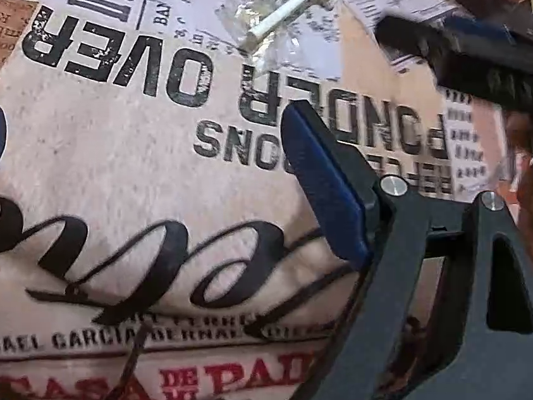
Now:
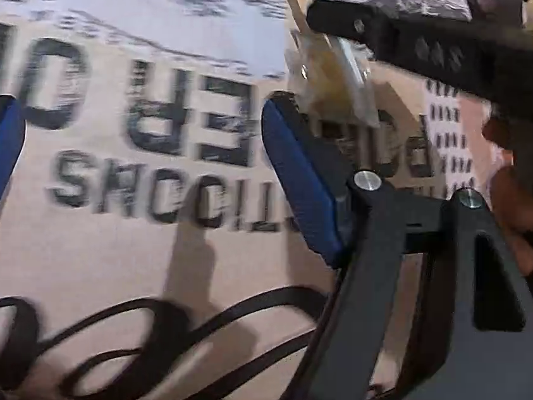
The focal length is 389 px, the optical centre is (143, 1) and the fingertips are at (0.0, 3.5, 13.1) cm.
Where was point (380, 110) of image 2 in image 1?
[408, 108]
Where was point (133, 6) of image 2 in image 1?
[240, 29]
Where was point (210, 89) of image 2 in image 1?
[292, 85]
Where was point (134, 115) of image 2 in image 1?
[244, 99]
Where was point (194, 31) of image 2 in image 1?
[281, 47]
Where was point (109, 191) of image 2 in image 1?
[230, 147]
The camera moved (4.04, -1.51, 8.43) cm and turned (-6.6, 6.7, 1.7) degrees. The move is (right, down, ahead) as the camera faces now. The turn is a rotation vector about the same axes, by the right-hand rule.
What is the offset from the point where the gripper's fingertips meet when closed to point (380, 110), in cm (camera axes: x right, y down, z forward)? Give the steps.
In image 1: (408, 108)
Lens distortion: too large to triangulate
Depth by eye ≈ 18.5 cm
Right of the camera ≈ 13.5 cm
Down from the camera ≈ 6.2 cm
Offset = (right, down, depth) - fingertips = (13.5, 6.2, 18.5) - (0.0, 3.5, 13.1) = (13.5, 2.7, 5.4) cm
Would the fingertips close on that exact spot? no
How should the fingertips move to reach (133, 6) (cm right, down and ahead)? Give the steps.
In image 1: (240, 29)
Lens distortion: small
Without the rotation = (240, 29) rotated by (6.6, -6.7, -1.7) degrees = (193, -18)
Parallax in x = 193 - 133 = 60 px
Pixels from centre = 193 - 143 = 50 px
Depth = (focal length * move right - pixels from centre * move ahead) / parallax = (389 * 4.04 - 50 * 8.43) / 60 = (1571.56 - 421.5) / 60 = 1150.06 / 60 = 19.2 cm
Right of the camera = (x - centre x) * depth / focal length = (133 - 143) * 19.2 / 389 = -0.5 cm
Down from the camera = (y - centre y) * depth / focal length = (6 - 1) * 19.2 / 389 = 0.2 cm
Offset = (right, down, depth) - fingertips = (-0.5, 0.2, 19.2) - (0.0, 3.5, 13.1) = (-0.5, -3.3, 6.1) cm
Would the fingertips close on that exact spot? no
